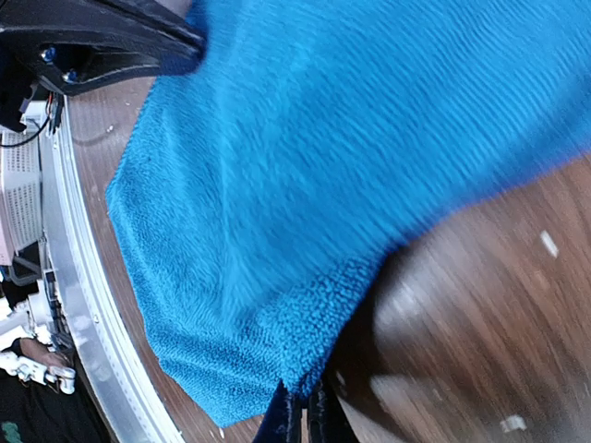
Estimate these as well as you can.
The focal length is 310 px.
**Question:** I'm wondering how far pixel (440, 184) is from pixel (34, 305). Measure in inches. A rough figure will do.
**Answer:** 46 in

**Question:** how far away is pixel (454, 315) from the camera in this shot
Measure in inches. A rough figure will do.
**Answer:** 3 in

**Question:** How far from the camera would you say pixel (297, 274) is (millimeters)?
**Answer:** 82 mm

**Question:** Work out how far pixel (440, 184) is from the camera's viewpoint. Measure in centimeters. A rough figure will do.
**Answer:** 6 cm

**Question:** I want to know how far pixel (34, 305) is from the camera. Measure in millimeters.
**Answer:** 740 mm

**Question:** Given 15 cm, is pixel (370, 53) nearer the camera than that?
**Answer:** yep

